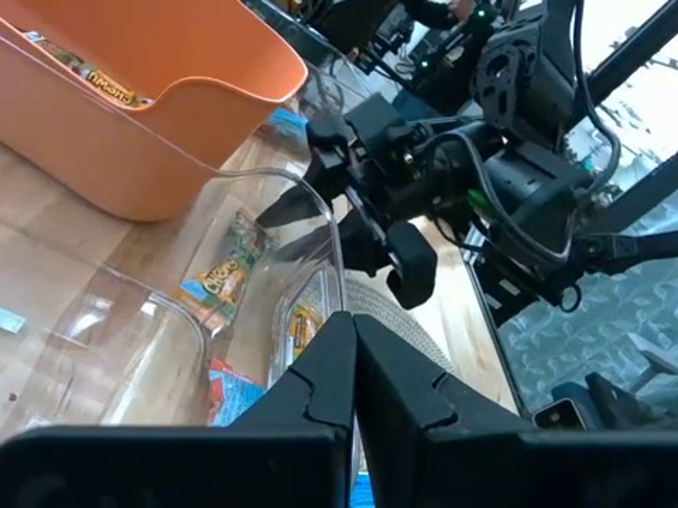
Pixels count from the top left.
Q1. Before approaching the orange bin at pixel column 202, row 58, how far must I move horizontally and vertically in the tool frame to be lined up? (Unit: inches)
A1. 4.2 in to the left / 3.3 in up

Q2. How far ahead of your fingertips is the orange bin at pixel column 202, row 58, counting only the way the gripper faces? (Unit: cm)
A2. 31.8 cm

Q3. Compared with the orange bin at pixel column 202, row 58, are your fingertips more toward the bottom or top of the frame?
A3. bottom

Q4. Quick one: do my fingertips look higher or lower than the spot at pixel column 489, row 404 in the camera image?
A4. higher

